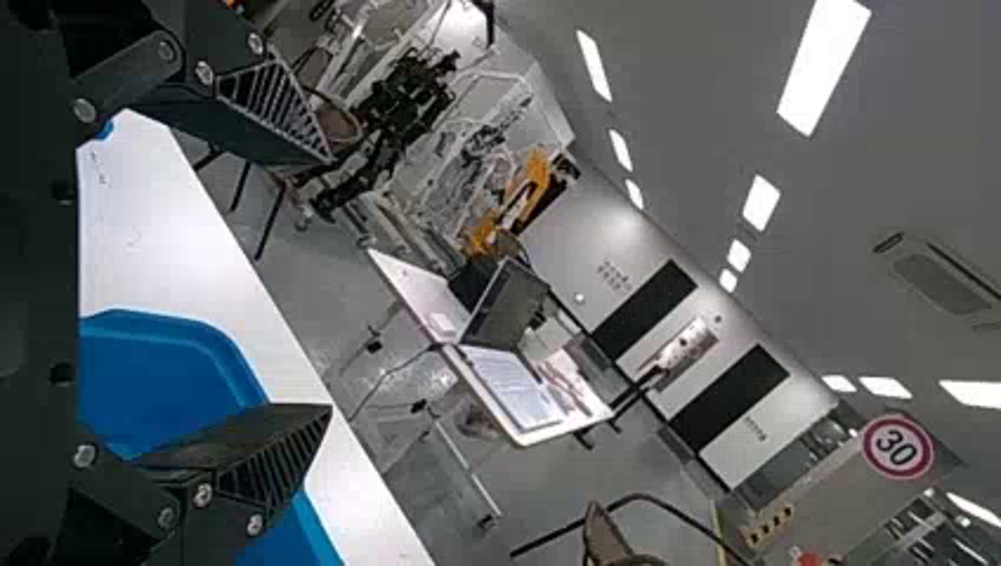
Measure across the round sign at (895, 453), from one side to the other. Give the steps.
Physical span ≈ 41.4 cm
Opposite edges: (886, 472), (910, 423)
Span in pixels = √((910 - 886)² + (472 - 423)²) = 55 px
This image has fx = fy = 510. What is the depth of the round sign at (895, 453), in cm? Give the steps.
Depth = focal length × physical span / span in pixels = 510 × 41.4 / 55 = 383.9 cm
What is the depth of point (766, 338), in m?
7.937
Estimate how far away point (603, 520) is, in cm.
182.0
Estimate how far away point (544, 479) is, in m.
3.065
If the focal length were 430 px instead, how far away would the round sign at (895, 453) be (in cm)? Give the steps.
Depth = focal length × physical span / span in pixels = 430 × 41.4 / 55 = 323.7 cm
